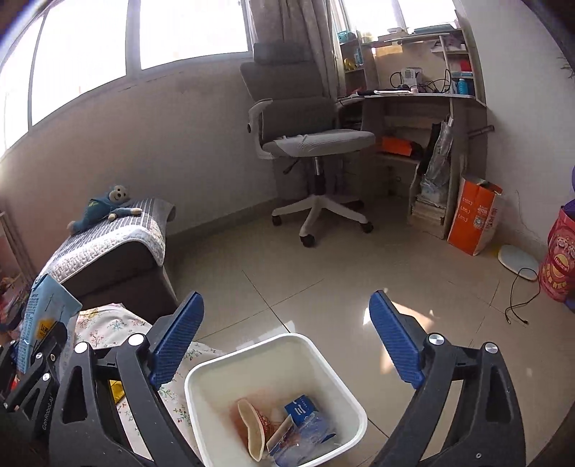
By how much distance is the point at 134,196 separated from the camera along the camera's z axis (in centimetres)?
100.3

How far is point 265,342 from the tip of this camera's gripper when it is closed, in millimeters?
243

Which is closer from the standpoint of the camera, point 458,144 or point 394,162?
point 458,144

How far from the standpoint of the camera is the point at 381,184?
4.572ft

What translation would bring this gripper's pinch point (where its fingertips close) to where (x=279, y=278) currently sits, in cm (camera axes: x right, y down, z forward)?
(-3.3, 13.5, 74.3)

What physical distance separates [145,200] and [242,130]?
2.224ft

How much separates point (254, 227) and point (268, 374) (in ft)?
3.30

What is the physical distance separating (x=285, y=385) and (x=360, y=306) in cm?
39.5

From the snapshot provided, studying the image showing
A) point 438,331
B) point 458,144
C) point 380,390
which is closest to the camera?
point 380,390

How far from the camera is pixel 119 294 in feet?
1.86

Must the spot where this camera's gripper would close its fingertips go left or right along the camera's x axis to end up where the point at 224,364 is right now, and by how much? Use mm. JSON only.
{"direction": "left", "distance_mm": 103}

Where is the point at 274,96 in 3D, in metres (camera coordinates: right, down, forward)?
(-0.072, -0.744, 1.022)

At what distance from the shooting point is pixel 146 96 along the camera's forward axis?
0.83 meters

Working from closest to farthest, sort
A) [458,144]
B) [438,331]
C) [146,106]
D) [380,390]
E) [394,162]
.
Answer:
[380,390] < [438,331] < [458,144] < [146,106] < [394,162]

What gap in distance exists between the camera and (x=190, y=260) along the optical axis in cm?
107.4

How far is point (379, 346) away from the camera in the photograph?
1.761 feet

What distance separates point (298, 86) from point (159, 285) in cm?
120.5

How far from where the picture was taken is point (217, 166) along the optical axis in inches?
47.13

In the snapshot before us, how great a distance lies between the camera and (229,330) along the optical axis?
667 mm

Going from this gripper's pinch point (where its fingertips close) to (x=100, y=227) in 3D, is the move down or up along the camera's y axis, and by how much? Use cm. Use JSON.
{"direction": "up", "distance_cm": 6.5}

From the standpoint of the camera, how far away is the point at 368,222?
105.8cm

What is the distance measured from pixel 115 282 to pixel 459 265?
51.34 inches

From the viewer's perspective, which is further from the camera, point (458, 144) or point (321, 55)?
point (321, 55)

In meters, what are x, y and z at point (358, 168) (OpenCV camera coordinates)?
(0.433, -0.405, 1.268)

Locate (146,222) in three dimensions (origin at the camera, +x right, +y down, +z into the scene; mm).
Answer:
(-494, -45, 666)

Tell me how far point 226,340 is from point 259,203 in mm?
948

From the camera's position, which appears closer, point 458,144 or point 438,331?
point 438,331
